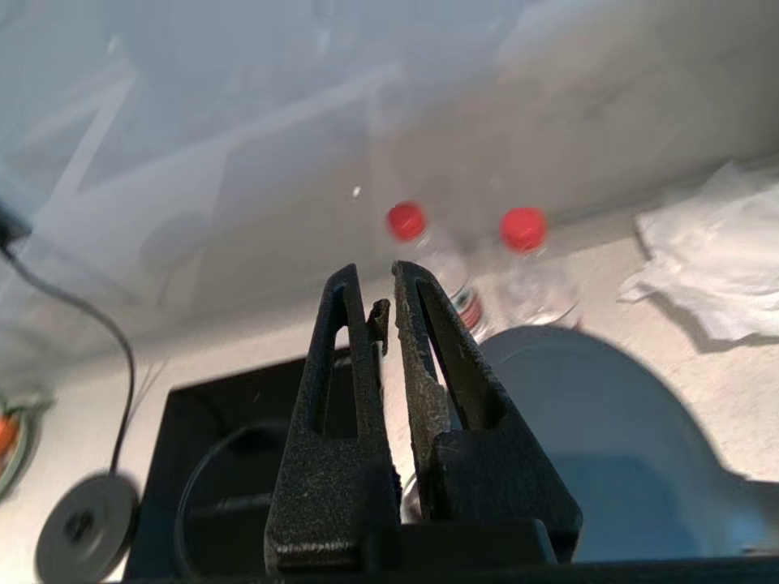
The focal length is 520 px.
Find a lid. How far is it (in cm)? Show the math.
Position in the image: (522, 228)
Opposite edges: (500, 230), (546, 230)
Span in the image = 546 − 500 = 46 px
True span ≈ 3.2 cm
Depth = focal length × true span / span in the image = 520 × 3.2 / 46 = 36.2 cm
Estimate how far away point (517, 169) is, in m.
0.524
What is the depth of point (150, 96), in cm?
47.0
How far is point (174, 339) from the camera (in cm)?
73.5
